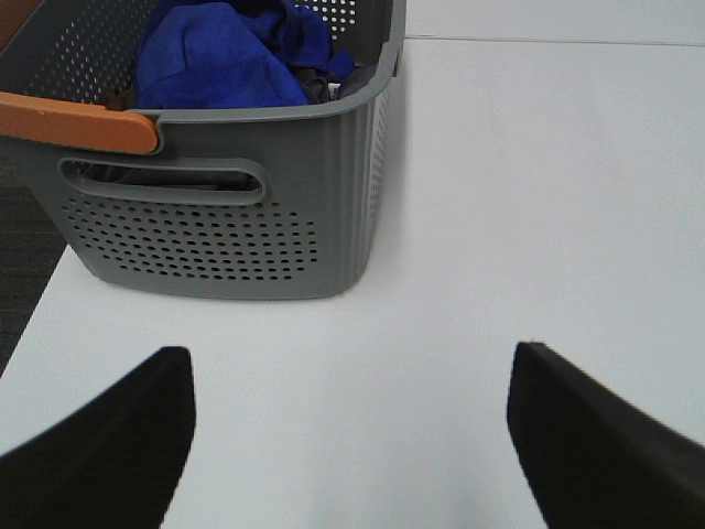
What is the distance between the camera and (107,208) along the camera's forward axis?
0.348 m

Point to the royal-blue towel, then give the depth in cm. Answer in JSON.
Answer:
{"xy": [225, 56], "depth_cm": 50.4}

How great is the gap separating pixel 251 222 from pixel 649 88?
500 mm

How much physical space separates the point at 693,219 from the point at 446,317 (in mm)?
249

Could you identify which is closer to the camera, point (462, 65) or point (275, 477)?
point (275, 477)

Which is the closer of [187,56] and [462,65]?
[187,56]

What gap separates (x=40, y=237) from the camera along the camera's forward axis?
130.4 centimetres

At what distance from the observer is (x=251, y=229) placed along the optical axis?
0.353 metres

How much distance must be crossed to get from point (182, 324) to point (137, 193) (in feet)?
0.425

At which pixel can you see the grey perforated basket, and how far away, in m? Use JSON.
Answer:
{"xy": [220, 220], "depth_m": 0.346}

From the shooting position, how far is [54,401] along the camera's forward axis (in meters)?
0.381

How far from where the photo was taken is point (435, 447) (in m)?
0.359

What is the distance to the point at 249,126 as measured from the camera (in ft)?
0.932

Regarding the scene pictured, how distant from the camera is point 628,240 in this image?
470 millimetres

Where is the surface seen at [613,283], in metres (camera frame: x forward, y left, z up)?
(0.441, -0.211, -0.035)

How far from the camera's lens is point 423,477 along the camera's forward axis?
34.7 centimetres

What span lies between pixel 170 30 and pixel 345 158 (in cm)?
30.0

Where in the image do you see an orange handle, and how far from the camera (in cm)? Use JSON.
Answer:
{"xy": [77, 121], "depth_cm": 28.2}

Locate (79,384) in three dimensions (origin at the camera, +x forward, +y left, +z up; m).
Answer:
(0.389, 0.192, -0.102)

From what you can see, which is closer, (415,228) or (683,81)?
(415,228)
